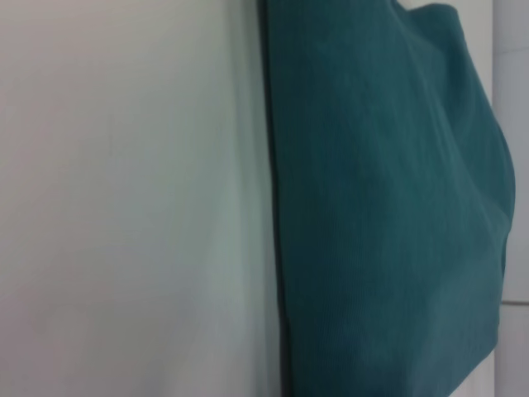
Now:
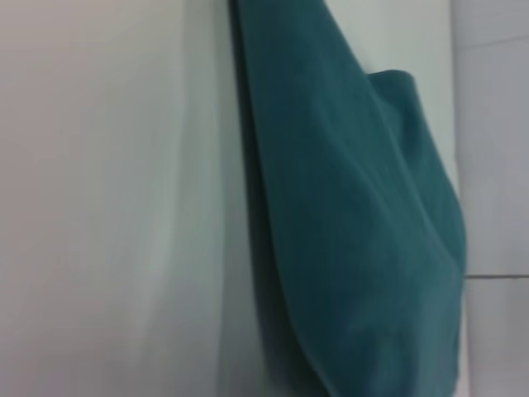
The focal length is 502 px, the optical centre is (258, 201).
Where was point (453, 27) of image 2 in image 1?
[492, 27]
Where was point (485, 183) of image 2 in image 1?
[524, 198]
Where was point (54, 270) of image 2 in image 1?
out of view
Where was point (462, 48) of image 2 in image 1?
[502, 50]
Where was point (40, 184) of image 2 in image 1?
out of view
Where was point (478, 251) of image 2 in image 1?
[514, 275]
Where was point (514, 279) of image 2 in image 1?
out of view
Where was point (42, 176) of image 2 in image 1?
out of view
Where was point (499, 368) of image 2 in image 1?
out of view
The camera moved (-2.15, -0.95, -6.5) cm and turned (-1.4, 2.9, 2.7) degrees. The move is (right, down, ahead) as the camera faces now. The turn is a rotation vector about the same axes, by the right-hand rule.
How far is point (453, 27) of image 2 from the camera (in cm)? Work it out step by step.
In image 1: (492, 27)
Lens distortion: small
With the camera's turn undone = (492, 27) rotated by (1.4, -2.9, -2.7) degrees = (455, 7)
Shift in y = 7 - 27 = -20 px
Pixels from centre = 7 - 201 = -194 px
Depth = (focal length · move down - pixels from centre · move ahead) / shift = (502 · (-0.95) - (-194) · (-6.5)) / (-20) = (-476.9 - 1261) / (-20) = -1737.9 / (-20) = 86.9 cm
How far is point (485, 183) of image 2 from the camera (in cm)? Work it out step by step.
In image 1: (524, 198)
Lens distortion: small
With the camera's turn undone = (524, 198) rotated by (1.4, -2.9, -2.7) degrees = (492, 174)
Shift in y = 174 - 183 = -9 px, too small to triangulate
Estimated depth ≈ 76.5 cm
